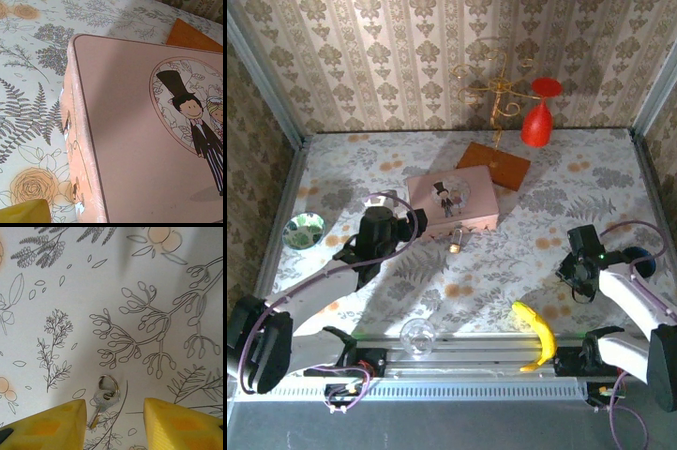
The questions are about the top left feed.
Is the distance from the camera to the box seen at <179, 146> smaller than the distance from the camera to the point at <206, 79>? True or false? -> true
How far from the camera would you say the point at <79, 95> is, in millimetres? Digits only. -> 177
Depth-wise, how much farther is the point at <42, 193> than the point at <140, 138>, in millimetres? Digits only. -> 40
